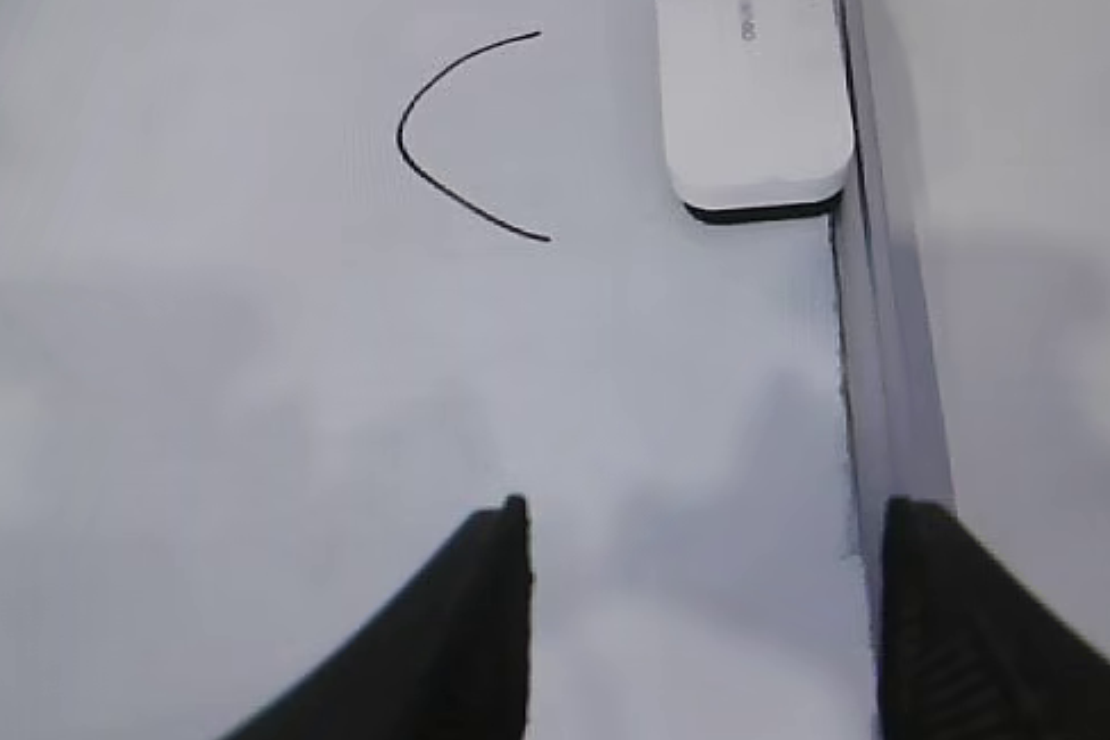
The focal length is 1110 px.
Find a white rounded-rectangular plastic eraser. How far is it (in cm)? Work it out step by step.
Pixel: (754, 76)
Endpoints: (660, 79), (842, 66)
Span in pixels = sqrt((842 - 660)**2 + (79 - 66)**2) = 182 px
Actual span ~ 6.1 cm
Distance from the camera = focal length * actual span / span in pixels = 1110 * 6.1 / 182 = 37.2 cm
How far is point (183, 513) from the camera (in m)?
0.330
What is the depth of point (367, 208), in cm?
39.0
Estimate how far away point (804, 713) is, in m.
0.291
